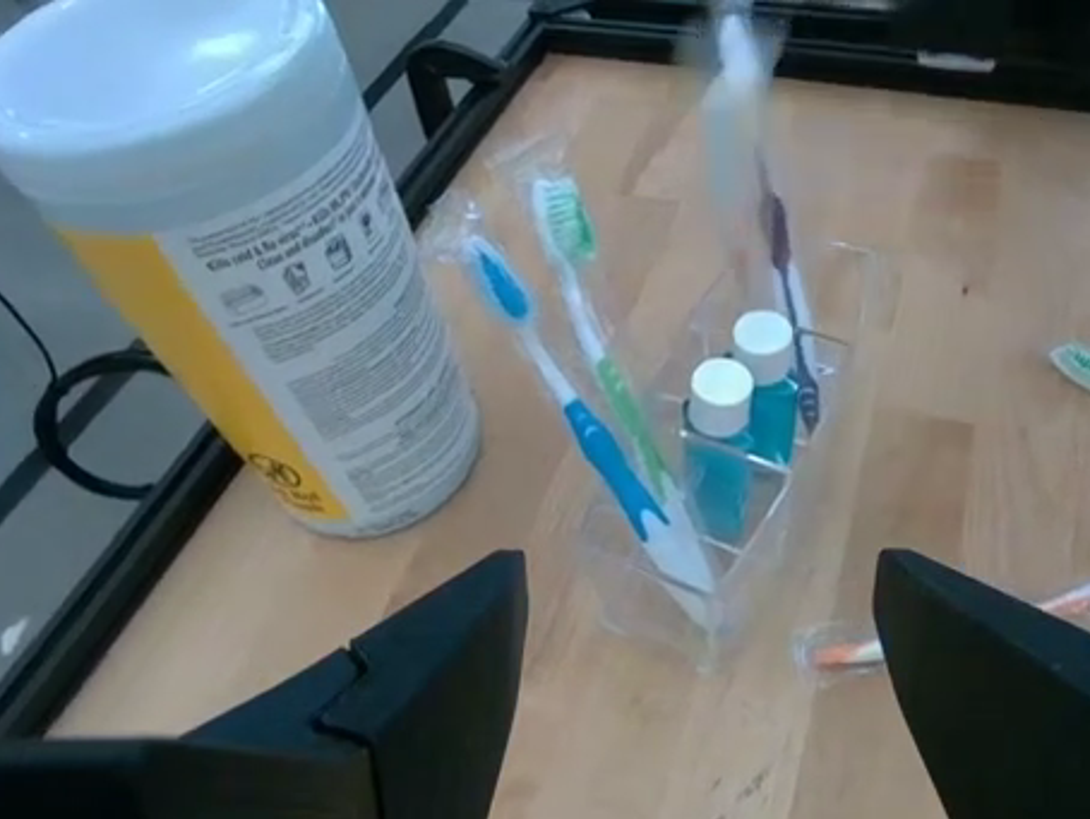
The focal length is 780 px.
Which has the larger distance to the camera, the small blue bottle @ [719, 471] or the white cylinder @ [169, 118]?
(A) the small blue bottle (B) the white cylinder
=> (A) the small blue bottle
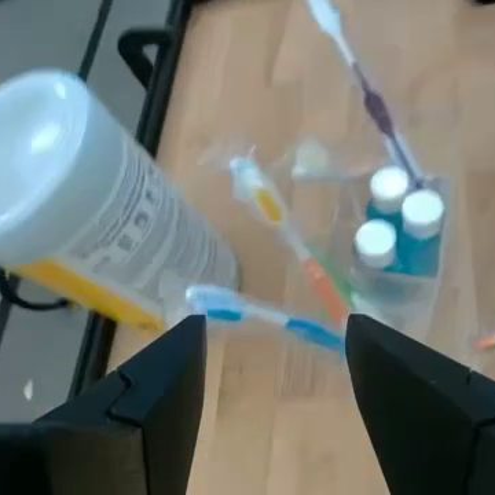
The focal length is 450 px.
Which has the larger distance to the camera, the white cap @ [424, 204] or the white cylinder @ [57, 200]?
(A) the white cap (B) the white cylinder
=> (A) the white cap
